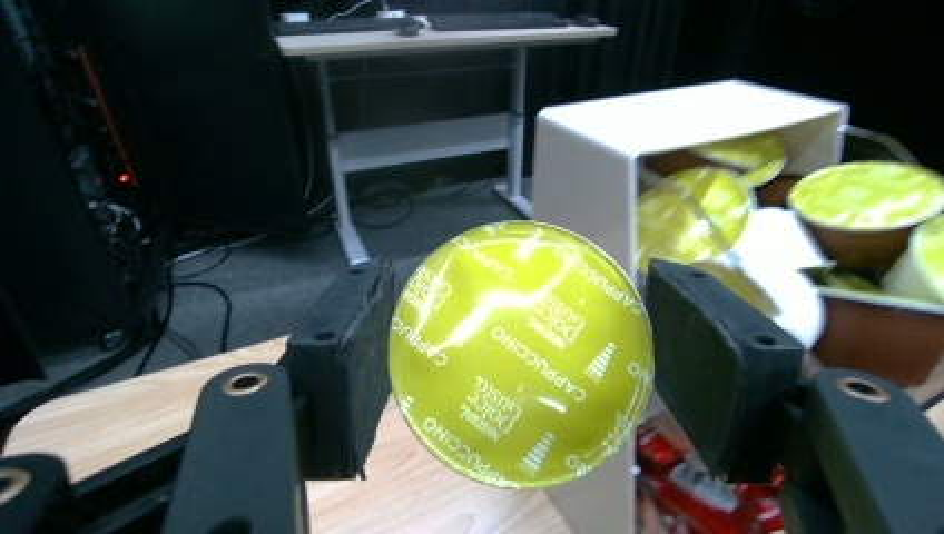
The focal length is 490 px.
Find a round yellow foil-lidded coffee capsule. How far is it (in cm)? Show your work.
Position in the image: (522, 332)
Opposite edges: (390, 353), (651, 353)
Size in pixels = 651 - 390 = 261 px
Actual size ≈ 4.7 cm
Distance = focal length · actual size / size in pixels = 490 · 4.7 / 261 = 8.8 cm
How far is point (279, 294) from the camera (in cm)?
155.0
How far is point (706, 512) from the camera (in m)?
0.209
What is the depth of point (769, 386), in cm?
6.8
